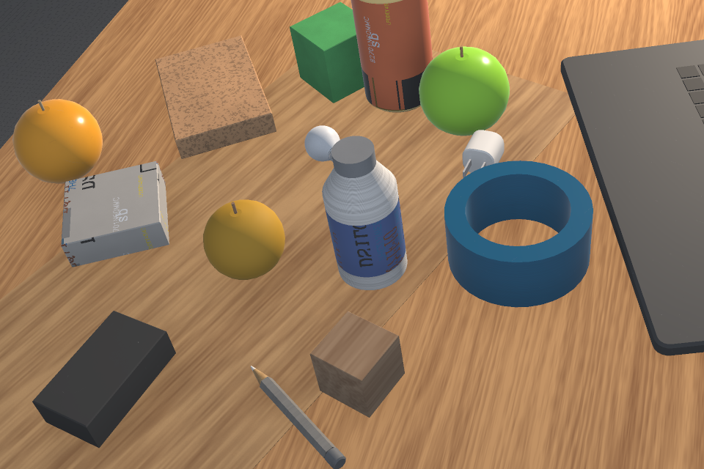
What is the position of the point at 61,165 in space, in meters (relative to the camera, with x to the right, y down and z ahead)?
(-0.255, -0.061, 0.788)

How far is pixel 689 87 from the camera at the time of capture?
78.4cm

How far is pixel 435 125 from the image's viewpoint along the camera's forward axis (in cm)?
78.2

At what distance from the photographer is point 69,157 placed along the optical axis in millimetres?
787

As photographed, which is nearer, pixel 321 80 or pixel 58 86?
pixel 321 80

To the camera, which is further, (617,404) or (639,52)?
(639,52)

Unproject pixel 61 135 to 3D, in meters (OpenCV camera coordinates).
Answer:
(-0.252, -0.086, 0.781)

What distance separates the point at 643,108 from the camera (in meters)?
0.774

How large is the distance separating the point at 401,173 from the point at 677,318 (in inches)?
10.43

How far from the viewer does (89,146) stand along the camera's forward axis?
797 millimetres

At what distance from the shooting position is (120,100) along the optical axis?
35.96 inches

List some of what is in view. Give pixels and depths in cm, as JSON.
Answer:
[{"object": "bottle", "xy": [364, 216], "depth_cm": 63.0}, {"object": "cube", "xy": [328, 52], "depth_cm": 82.1}]

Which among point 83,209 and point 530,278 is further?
point 83,209

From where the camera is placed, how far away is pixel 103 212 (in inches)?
29.51

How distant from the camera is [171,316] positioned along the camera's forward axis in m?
0.693

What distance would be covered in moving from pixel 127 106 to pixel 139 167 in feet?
0.466

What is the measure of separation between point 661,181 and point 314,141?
0.943 ft

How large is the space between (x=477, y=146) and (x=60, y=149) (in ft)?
1.178
